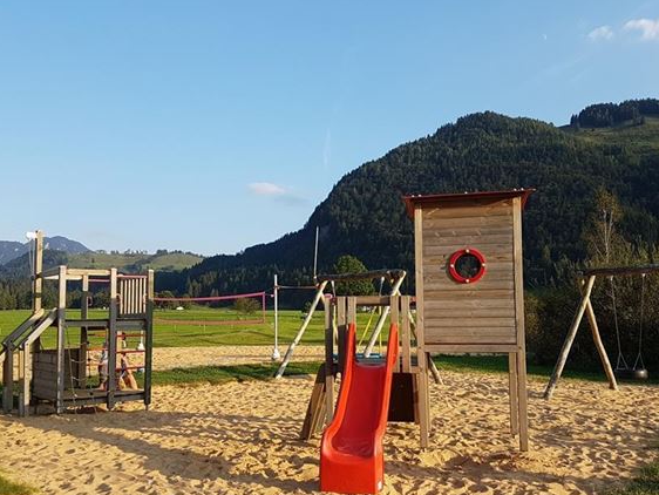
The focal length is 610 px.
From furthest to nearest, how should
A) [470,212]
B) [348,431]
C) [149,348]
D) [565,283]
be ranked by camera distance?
1. [565,283]
2. [149,348]
3. [470,212]
4. [348,431]

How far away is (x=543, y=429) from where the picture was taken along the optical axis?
941 centimetres

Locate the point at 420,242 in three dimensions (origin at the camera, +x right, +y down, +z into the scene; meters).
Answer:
(1.26, -0.07, 8.47)

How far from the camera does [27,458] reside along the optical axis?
810cm

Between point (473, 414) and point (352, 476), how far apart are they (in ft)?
16.5

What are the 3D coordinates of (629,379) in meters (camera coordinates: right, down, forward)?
(8.07, 3.56, 16.26)

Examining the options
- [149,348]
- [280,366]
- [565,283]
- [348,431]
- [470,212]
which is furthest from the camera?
[565,283]

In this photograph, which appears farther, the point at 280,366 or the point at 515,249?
the point at 280,366

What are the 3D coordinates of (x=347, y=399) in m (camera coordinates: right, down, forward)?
(0.23, 1.90, 7.58)

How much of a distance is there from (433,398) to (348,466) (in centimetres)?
664

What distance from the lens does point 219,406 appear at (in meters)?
11.9

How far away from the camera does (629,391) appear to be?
13.7m

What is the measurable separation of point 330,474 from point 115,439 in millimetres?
4329

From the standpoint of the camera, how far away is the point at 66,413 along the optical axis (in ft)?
37.8

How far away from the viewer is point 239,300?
61552 millimetres

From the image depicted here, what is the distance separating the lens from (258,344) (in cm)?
2925

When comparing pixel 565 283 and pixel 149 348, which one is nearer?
pixel 149 348

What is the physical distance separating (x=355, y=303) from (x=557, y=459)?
322 centimetres

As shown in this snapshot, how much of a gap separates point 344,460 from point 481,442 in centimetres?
297

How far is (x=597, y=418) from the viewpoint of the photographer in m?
10.3

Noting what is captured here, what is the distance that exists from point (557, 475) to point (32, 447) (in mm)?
7129

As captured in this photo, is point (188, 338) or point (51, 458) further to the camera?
point (188, 338)

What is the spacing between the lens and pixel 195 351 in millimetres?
24902
